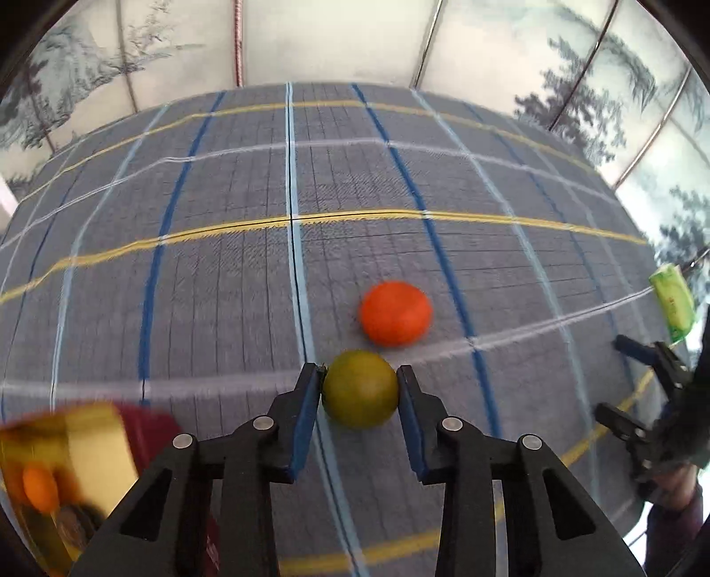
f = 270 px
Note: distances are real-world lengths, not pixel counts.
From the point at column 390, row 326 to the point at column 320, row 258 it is 2.8 inches.
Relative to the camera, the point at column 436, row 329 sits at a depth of 6.5 inches.
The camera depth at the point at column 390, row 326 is 5.3 inches.
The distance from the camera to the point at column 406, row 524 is 4.3 inches.
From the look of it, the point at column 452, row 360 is 6.2 inches from the camera.
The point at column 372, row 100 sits 12.3 inches from the camera.
